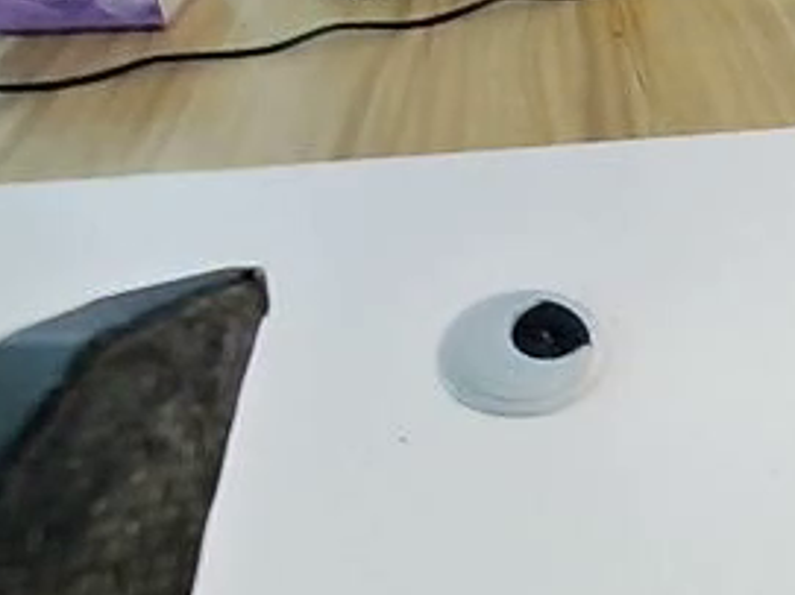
| the small round disc @ x=523, y=350 width | 5.5 cm |
| viewer distance to the small round disc @ x=523, y=350 | 31.5 cm |
